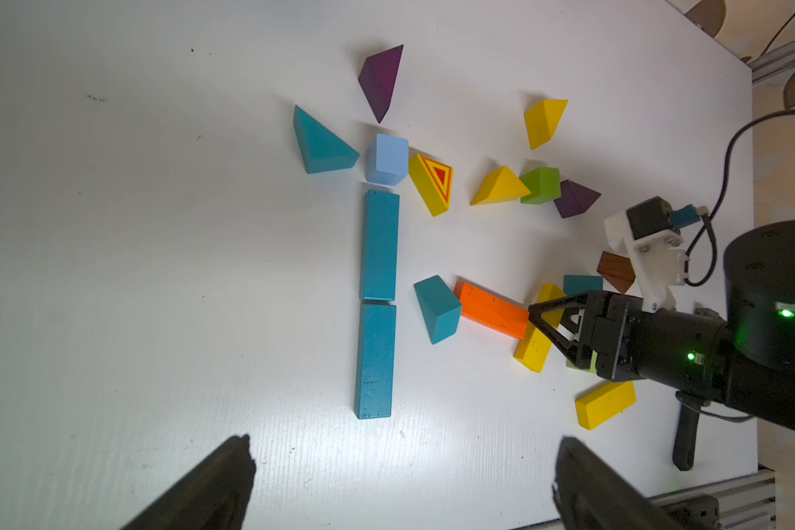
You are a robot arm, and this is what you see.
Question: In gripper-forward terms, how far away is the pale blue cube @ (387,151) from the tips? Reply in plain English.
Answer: 21.4 centimeters in the pointing direction.

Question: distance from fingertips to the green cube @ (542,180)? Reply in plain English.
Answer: I'd put it at 31.2 centimeters.

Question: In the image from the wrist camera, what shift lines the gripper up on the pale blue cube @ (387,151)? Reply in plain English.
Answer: Just 1.3 centimeters to the left and 5.9 centimeters up.

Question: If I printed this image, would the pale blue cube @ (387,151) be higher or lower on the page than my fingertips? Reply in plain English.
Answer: In the image, the pale blue cube @ (387,151) appears higher than the fingertips.

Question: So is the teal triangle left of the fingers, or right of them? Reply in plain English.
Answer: left

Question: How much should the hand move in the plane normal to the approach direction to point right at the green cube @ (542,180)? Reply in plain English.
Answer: In the tool frame, pointing the fingers straight at the green cube @ (542,180) calls for a shift of 14.6 centimeters to the right and 2.5 centimeters up.

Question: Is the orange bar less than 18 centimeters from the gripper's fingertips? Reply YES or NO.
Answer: NO

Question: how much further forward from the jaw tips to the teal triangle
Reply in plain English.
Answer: Roughly 19.4 centimeters ahead of the tips.

